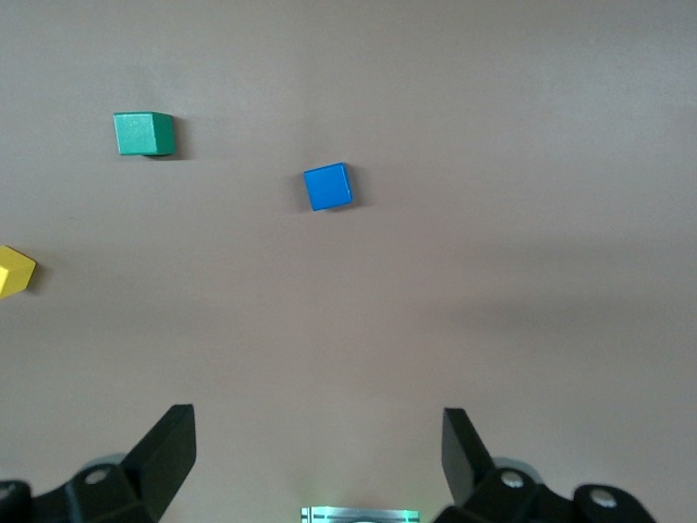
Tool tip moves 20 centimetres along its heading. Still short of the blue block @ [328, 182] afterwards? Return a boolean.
True
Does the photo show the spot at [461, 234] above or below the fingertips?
Above
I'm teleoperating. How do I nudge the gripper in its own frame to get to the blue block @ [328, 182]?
Left: 1.4 centimetres, then up: 11.6 centimetres, then forward: 36.4 centimetres
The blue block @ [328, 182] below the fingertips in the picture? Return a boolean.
False
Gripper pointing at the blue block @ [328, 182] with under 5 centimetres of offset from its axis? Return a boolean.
False
